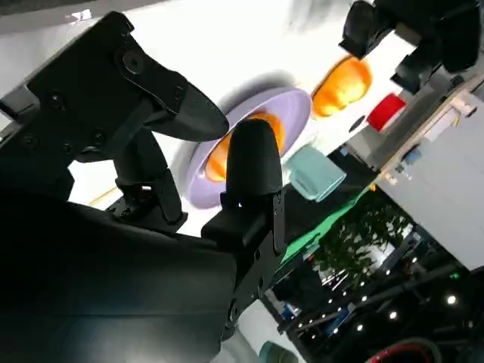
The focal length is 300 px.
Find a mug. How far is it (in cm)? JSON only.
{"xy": [316, 172], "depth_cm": 56.0}
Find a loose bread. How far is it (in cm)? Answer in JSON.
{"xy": [342, 85], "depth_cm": 39.3}
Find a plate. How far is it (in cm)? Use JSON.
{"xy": [291, 113], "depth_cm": 38.3}
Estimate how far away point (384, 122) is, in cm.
74.3
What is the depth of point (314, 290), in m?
3.43
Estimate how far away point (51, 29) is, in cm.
14.0
